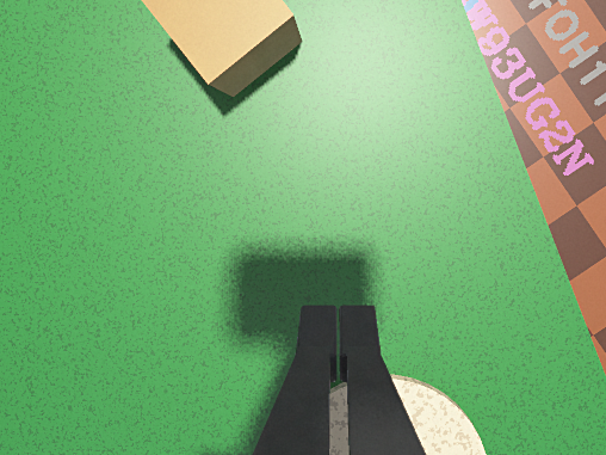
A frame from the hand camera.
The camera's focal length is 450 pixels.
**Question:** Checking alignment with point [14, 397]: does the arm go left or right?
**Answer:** left

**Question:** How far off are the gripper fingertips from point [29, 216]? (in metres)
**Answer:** 0.156 meters

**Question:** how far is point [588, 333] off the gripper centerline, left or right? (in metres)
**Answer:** right by 0.110 meters

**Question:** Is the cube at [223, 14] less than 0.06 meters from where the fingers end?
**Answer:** nope

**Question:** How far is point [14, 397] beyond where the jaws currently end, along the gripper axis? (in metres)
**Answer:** 0.053 meters

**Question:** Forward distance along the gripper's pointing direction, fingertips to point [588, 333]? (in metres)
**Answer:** 0.060 meters

